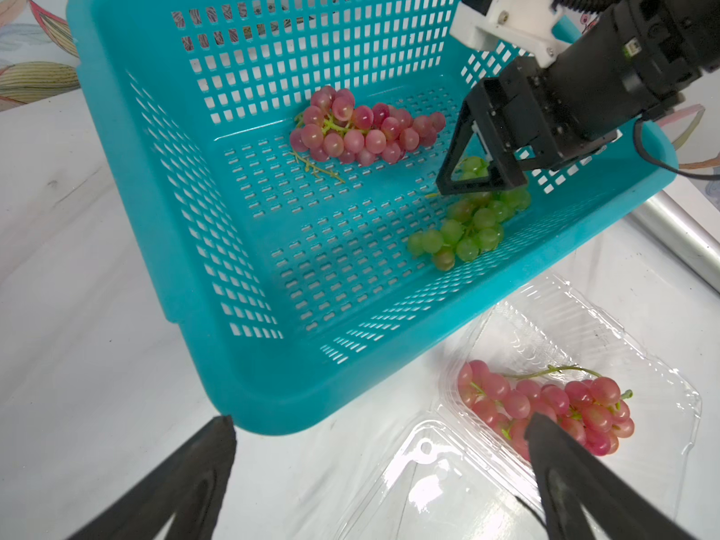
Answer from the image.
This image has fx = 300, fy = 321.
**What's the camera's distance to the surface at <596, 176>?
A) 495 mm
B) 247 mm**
B) 247 mm

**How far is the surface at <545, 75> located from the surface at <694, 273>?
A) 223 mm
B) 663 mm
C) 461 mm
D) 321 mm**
D) 321 mm

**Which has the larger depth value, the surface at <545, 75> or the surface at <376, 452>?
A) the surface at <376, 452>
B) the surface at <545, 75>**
A) the surface at <376, 452>

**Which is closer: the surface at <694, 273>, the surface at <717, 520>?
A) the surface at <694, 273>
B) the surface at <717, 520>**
B) the surface at <717, 520>

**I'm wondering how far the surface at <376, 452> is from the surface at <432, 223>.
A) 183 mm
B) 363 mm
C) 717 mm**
A) 183 mm

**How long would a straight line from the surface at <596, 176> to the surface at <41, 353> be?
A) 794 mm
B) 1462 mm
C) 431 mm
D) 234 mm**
C) 431 mm

